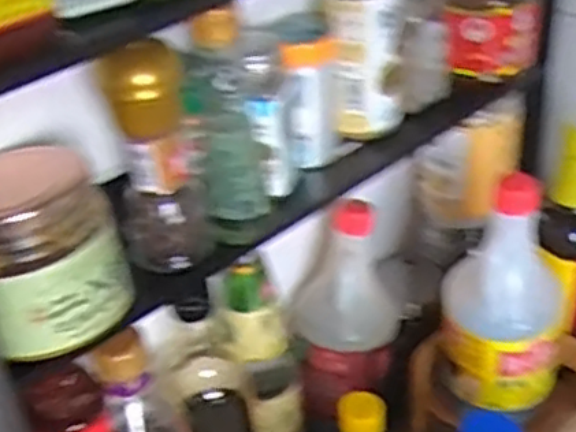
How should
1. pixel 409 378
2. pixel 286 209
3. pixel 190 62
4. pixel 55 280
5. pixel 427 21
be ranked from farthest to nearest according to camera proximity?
pixel 409 378
pixel 427 21
pixel 286 209
pixel 190 62
pixel 55 280

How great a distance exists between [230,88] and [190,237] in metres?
0.098

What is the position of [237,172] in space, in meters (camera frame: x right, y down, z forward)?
(-0.030, -0.025, 0.503)

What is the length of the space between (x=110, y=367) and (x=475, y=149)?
354 millimetres

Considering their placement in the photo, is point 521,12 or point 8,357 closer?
point 8,357

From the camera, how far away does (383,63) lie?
1.961ft

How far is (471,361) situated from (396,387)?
104mm

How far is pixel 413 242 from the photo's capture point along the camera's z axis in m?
0.814

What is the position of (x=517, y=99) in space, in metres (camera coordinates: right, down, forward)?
(0.185, -0.094, 0.692)

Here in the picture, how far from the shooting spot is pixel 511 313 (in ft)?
2.006

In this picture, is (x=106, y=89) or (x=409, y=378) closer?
(x=106, y=89)

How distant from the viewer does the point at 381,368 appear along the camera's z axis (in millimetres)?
710

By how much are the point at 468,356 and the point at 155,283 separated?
0.263 m

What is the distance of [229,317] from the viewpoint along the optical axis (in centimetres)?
61.3

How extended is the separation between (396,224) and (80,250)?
0.409 m

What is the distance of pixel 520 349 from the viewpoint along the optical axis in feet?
2.072

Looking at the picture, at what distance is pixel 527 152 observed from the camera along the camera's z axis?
2.484 ft

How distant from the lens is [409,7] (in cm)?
60.0

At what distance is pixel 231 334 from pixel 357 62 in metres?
0.215

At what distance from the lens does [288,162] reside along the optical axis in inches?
22.50

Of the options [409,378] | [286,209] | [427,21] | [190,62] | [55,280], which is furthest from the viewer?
[409,378]

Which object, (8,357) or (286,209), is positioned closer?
(8,357)

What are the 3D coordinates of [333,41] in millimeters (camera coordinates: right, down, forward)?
(30, -117, 578)
